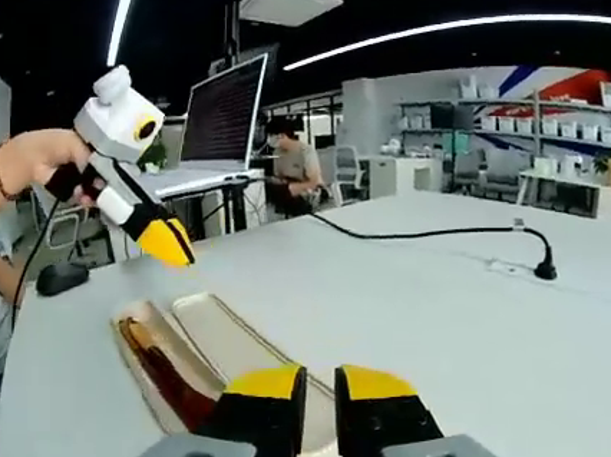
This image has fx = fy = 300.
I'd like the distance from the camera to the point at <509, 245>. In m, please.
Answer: I'd say 0.447 m.
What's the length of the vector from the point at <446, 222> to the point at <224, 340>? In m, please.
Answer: Around 0.533 m, point to point.
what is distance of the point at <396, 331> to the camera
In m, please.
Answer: The point at <396, 331> sits about 0.256 m away.
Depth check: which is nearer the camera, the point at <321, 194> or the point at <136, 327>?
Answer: The point at <136, 327> is nearer the lens.
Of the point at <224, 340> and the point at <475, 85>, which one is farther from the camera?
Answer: The point at <475, 85> is further away.
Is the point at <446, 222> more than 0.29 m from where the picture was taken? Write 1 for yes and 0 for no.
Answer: 1
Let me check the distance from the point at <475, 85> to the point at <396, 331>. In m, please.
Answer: Estimated: 5.228 m.
